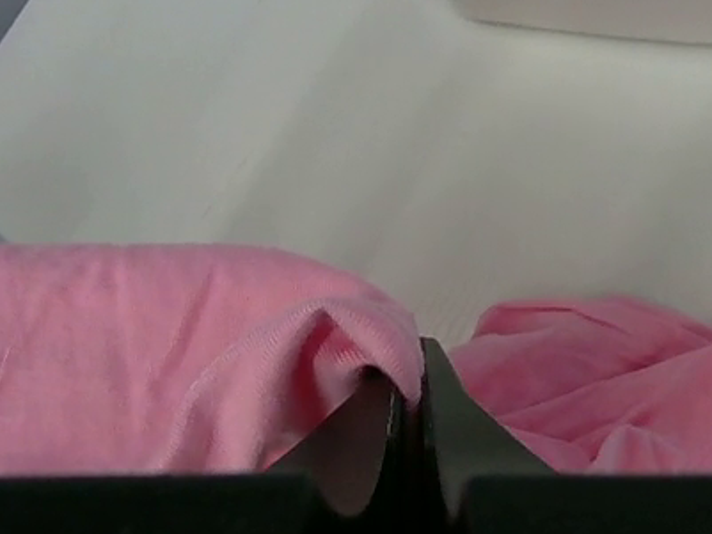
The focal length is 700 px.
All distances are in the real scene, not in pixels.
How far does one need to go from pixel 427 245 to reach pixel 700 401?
0.565 feet

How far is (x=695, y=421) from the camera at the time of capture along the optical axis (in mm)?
312

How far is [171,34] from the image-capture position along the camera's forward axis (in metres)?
0.535

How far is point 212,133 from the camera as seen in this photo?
498 mm

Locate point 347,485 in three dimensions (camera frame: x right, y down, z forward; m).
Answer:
(-0.001, 0.024, 0.075)

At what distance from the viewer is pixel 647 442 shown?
0.316m

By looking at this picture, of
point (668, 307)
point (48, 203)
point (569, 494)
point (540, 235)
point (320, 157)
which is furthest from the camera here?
point (48, 203)

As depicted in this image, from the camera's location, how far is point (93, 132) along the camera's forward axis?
547 mm

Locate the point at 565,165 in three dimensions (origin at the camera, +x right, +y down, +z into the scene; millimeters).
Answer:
(119, -57, 385)

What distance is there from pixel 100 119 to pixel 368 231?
0.251 metres

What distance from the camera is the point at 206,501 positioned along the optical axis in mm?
35

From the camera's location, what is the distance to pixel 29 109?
1.913ft

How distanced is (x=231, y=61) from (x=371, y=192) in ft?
0.518

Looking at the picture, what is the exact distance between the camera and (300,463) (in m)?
0.085

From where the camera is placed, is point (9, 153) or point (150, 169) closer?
point (150, 169)

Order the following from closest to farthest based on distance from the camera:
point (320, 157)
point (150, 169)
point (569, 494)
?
1. point (569, 494)
2. point (320, 157)
3. point (150, 169)

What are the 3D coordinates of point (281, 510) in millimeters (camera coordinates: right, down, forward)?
(-4, 12, 35)

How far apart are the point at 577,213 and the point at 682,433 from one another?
129 mm

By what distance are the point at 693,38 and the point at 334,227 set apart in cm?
23.3

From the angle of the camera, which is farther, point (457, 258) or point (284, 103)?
point (284, 103)

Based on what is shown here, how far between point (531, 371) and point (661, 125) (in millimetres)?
153

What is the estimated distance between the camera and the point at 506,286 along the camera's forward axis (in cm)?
38.5

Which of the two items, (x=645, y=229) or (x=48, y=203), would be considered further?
(x=48, y=203)
